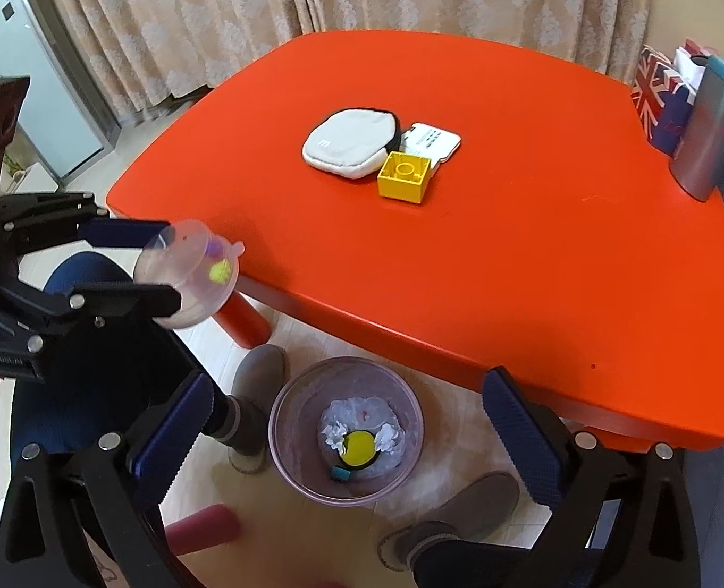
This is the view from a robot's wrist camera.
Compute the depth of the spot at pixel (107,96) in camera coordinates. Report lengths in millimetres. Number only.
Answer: 1274
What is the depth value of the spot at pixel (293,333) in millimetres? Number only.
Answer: 706
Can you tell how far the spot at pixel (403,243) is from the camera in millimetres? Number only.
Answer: 213
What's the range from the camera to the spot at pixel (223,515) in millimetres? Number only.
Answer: 503
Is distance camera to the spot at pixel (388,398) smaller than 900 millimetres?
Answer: yes
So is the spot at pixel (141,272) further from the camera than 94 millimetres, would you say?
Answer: yes
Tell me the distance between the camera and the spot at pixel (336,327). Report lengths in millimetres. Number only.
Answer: 211
